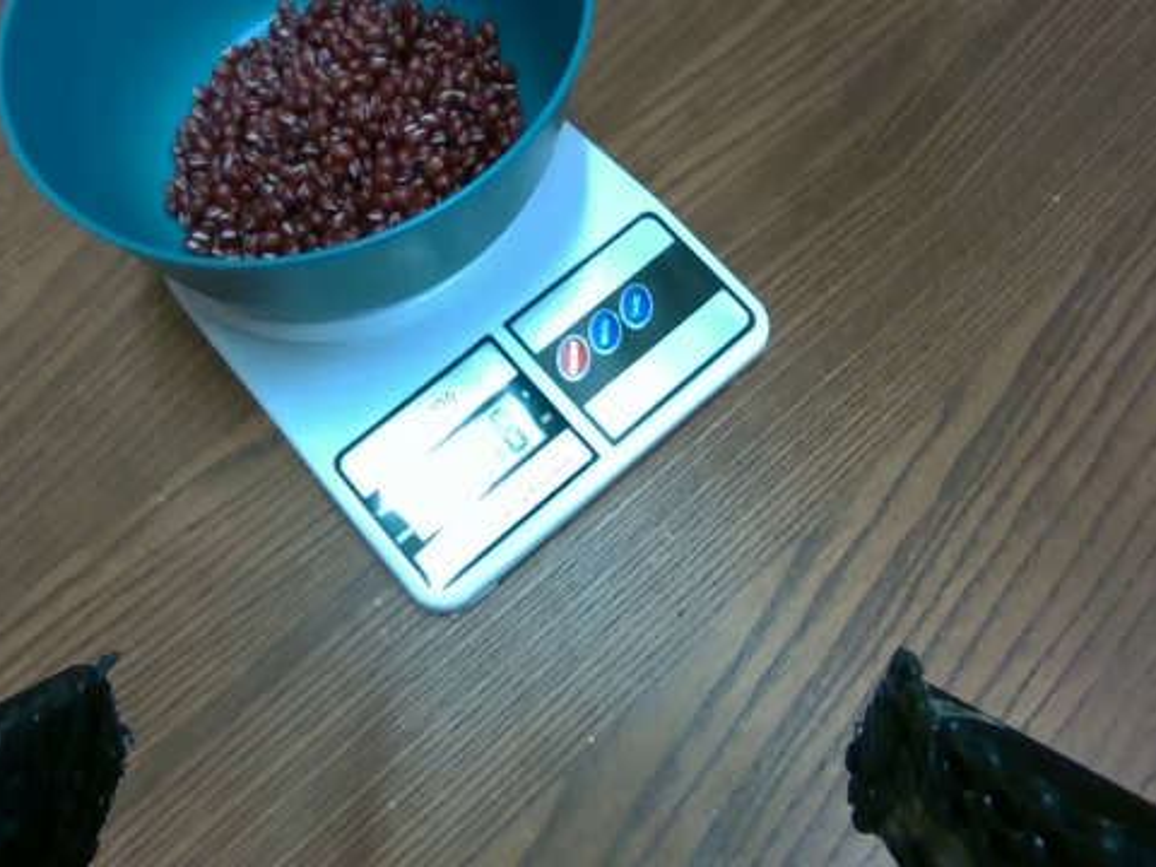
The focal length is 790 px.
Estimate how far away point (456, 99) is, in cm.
25.2
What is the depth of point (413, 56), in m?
0.26
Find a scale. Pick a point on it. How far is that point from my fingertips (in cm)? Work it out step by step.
Where the fingertips would meet: at (496, 713), depth ≈ 9.5 cm
Scale: at (466, 405), depth ≈ 25.7 cm
Forward = object depth − fingertip depth = 25.7 − 9.5 = 16.2 cm
Right of the fingertips ≈ -1.2 cm
Down from the fingertips ≈ -4.4 cm
Total distance = √(forward² + right² + down²) = √(16.2² + (-1.2)² + (-4.4)²) = 16.8 cm
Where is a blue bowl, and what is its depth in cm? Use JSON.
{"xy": [102, 61], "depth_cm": 24.8}
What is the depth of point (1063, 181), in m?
0.29
